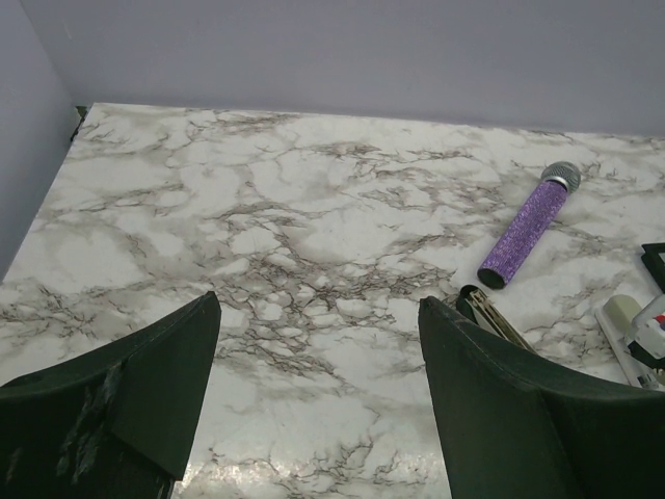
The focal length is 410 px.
Which one is less deep in the scene, the point at column 513, row 406 or the point at column 324, row 309?
Going with the point at column 513, row 406.
dist the point at column 324, row 309 to the point at column 290, row 218?
5.3 in
The point at column 290, row 218 is how far from the camera?
Somewhere near 20.5 in.
Need depth of the point at column 310, row 225 from the camera.
Somewhere near 20.4 in.
Compared to the point at column 637, row 418, how much farther from the lens is the point at column 622, row 391?
0.8 in more distance.
distance camera the point at column 164, row 106
That's 24.8 in.
